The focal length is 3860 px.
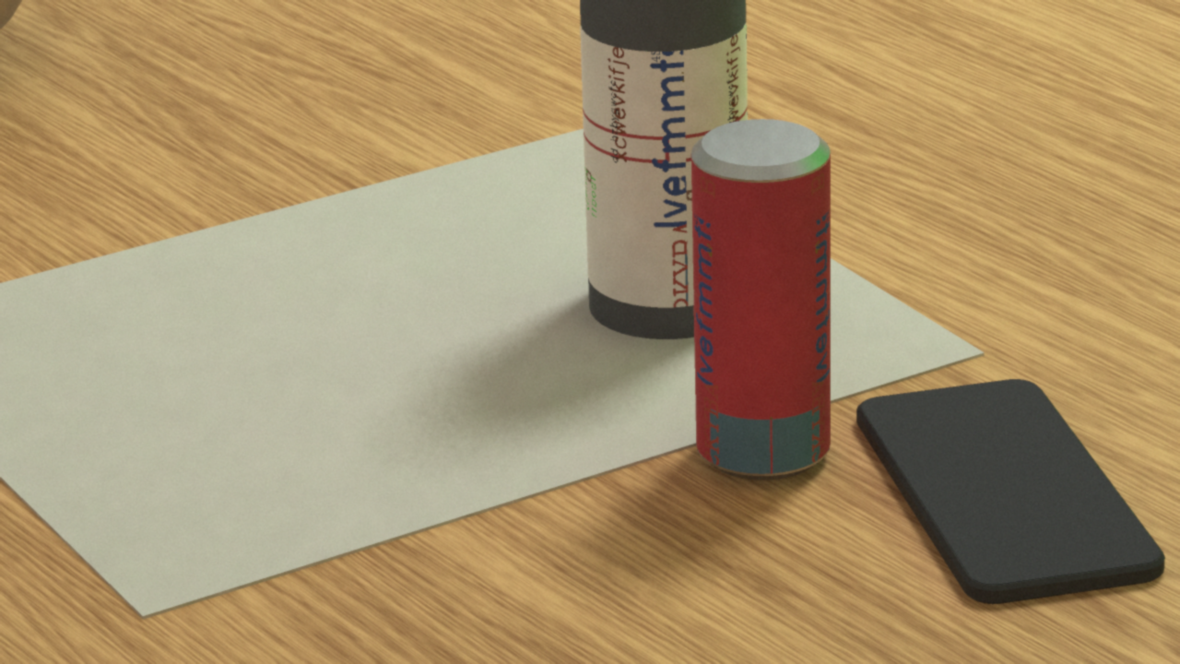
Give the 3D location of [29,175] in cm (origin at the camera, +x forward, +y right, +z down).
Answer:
(180.1, -26.1, -7.3)

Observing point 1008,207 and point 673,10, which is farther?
point 1008,207

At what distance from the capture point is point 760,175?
145.0 cm

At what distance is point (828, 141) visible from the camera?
5.940ft

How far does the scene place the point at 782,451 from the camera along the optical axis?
1.501 metres

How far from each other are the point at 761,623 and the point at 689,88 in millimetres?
262

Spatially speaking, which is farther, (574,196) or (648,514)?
(574,196)

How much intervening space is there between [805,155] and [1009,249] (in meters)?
0.262

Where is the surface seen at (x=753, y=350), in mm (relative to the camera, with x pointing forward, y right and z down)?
(1482, 63, 7)

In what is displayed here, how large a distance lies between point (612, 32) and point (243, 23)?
1.437 ft

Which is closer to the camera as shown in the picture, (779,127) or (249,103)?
(779,127)

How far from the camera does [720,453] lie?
1508mm

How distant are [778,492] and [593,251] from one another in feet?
0.570

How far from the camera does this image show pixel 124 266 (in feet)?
5.591

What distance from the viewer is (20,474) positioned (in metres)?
1.532

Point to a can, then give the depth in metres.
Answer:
[761, 298], 1.472 metres

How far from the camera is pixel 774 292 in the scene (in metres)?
1.471

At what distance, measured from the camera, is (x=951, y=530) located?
145.7 centimetres
